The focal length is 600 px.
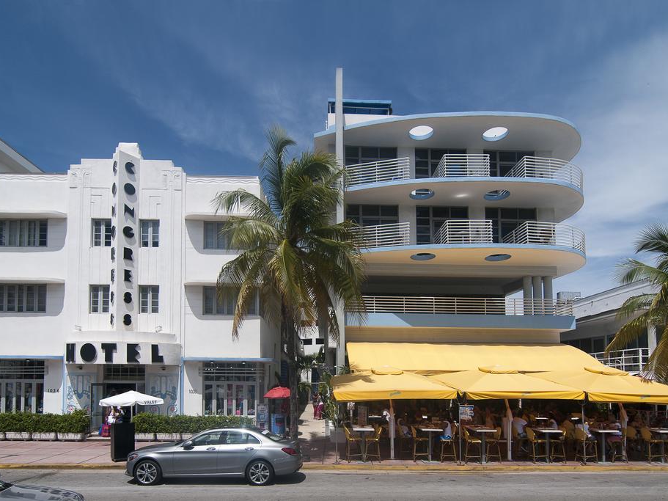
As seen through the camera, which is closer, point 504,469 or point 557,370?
point 504,469

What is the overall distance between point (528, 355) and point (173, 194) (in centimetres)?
1623

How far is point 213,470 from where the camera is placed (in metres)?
14.1

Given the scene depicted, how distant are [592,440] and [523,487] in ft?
16.3

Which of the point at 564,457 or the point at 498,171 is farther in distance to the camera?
the point at 498,171

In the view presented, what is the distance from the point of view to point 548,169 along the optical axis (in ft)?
91.5

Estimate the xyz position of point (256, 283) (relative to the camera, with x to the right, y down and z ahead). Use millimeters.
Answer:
(-2487, 1055, 19124)

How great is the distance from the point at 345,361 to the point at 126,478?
11.6 m

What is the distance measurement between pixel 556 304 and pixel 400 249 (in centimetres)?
796

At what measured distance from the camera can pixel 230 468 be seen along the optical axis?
555 inches

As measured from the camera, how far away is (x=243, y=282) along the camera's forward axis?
19.0 m

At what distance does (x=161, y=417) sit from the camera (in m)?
21.8

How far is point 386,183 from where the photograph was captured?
26.8 metres

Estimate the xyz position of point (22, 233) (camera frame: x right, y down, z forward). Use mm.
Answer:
(-12759, -691, 24461)

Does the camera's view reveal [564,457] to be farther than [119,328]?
No

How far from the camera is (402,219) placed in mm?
28814

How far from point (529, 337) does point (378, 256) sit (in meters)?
7.91

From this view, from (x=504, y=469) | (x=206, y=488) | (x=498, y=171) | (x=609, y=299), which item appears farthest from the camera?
(x=609, y=299)

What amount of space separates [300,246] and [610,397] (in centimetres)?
1027

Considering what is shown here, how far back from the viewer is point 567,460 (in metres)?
18.4

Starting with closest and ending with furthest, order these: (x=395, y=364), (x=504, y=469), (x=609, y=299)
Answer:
(x=504, y=469)
(x=395, y=364)
(x=609, y=299)

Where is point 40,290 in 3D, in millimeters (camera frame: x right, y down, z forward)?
(-11855, 1629, 24149)

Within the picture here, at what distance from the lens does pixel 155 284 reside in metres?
24.2
